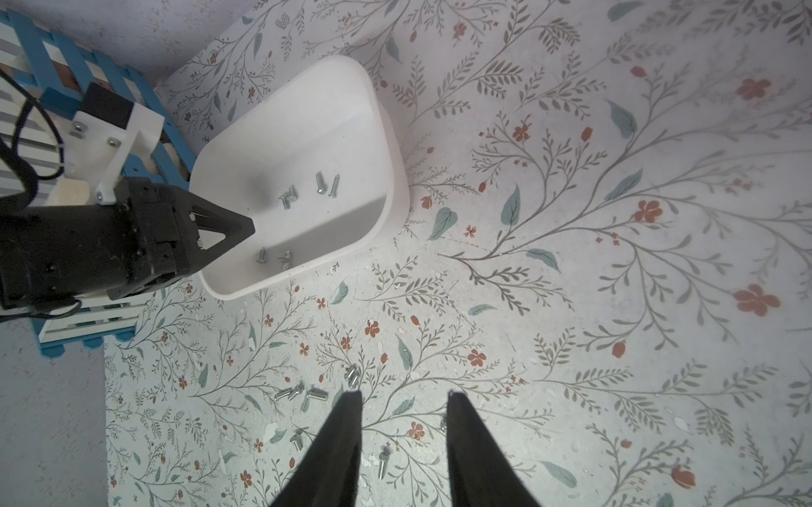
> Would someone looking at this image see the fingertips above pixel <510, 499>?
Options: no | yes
yes
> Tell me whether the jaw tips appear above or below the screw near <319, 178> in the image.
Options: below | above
below
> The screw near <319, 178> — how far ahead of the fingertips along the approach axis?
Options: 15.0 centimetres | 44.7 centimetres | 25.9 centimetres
25.9 centimetres
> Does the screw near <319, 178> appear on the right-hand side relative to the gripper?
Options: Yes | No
No
